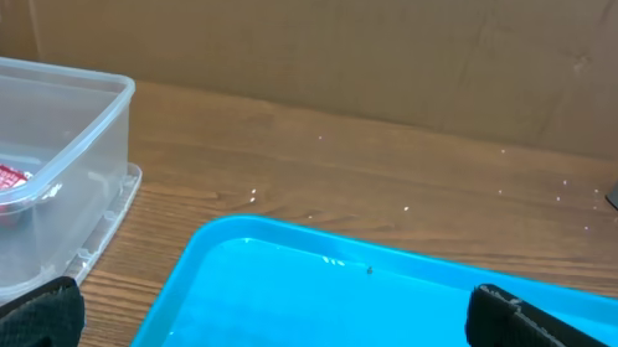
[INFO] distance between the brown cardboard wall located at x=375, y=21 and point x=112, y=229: 16.7 inches
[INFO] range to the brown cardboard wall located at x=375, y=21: 21.6 inches
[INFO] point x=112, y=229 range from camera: 12.4 inches
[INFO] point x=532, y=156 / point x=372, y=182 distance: 10.9 inches
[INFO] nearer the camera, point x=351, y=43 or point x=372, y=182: point x=372, y=182
